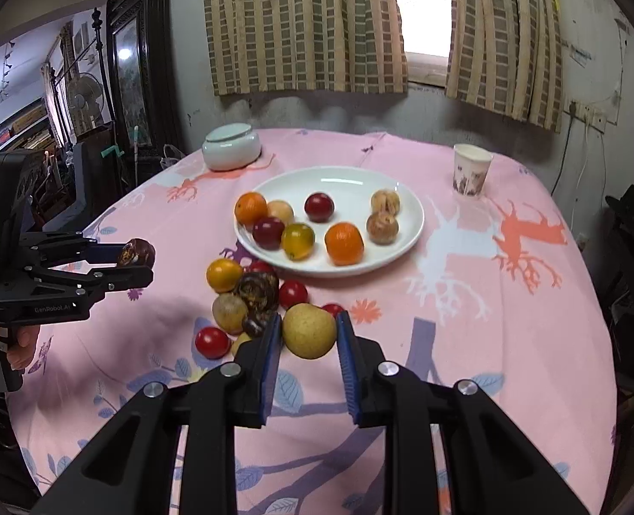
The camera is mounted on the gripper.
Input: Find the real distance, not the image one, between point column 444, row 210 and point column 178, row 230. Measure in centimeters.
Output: 42.8 cm
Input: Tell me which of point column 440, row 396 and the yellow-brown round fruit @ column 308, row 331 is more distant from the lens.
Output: The yellow-brown round fruit @ column 308, row 331
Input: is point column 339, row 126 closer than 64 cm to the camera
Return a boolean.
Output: False
